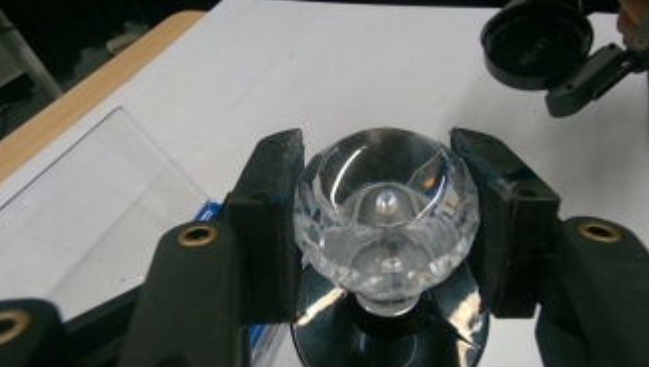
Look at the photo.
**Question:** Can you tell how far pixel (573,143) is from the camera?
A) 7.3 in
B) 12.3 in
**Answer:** B

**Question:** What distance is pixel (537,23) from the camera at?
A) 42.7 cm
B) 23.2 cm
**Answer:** B

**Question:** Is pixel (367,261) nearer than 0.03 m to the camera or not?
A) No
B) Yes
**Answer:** A

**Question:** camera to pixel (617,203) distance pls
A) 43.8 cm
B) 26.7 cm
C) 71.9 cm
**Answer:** B

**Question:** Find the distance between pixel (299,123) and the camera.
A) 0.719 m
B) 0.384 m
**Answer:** B

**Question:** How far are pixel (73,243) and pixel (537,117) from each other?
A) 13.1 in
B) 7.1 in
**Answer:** A

